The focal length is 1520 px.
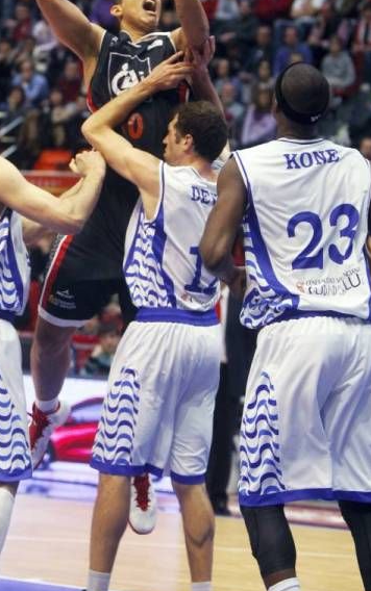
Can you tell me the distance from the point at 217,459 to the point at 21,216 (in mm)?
5482

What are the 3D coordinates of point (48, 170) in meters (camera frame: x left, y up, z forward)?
(1.46, 1.34, 16.14)

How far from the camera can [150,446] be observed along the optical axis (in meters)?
6.21

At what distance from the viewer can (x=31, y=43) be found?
62.2 ft

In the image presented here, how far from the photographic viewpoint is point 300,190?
17.7ft

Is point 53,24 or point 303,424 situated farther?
point 53,24

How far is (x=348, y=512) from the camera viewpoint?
545 cm

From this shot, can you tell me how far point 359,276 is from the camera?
5.46m

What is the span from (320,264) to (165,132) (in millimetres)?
1551

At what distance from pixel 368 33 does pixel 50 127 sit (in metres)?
3.62

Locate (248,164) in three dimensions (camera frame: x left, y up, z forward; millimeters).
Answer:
(-224, 463, 5393)

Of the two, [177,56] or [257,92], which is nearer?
[177,56]

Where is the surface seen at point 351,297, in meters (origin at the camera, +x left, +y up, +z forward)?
(-0.59, -0.01, 5.41)

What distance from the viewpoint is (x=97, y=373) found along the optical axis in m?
13.2

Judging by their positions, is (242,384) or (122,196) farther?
(242,384)

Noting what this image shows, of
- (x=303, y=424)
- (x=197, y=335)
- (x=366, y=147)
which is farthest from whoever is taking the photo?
(x=366, y=147)

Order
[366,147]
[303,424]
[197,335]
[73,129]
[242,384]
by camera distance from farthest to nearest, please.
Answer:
1. [73,129]
2. [366,147]
3. [242,384]
4. [197,335]
5. [303,424]

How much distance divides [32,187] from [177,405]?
110 centimetres

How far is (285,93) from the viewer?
215 inches

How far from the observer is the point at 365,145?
45.7 ft

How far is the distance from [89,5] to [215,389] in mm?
13006

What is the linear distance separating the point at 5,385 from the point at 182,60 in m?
1.61

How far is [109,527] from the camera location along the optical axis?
617cm
